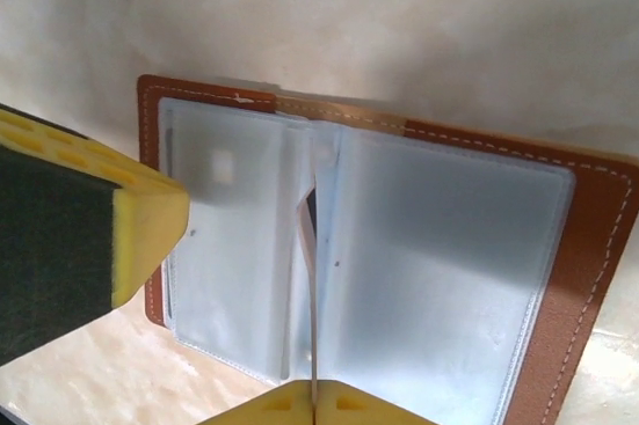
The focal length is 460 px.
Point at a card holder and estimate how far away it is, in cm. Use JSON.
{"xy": [469, 250], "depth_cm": 12.7}
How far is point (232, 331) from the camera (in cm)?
17.1
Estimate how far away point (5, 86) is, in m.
0.21
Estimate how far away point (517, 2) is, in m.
0.11
